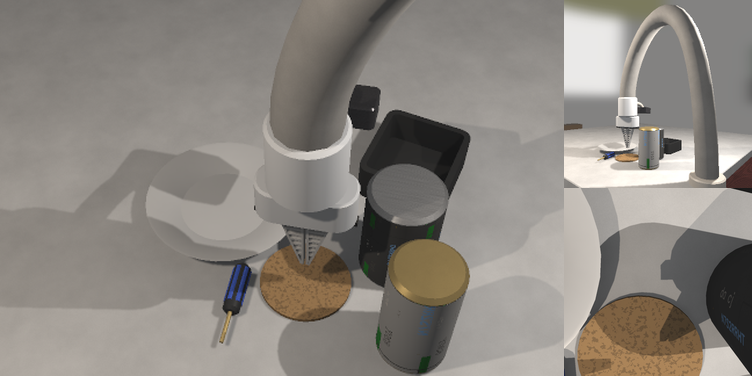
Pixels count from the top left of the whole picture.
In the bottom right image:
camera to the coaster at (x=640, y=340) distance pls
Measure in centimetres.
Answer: Depth: 16.0 cm.
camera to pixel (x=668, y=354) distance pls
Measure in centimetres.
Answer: Depth: 16.1 cm.
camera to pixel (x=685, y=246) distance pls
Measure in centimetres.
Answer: Depth: 15.4 cm.
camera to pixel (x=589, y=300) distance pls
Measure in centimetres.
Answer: Depth: 14.2 cm.
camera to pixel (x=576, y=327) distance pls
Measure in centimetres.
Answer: Depth: 14.5 cm.
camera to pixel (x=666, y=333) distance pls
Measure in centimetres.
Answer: Depth: 15.9 cm.
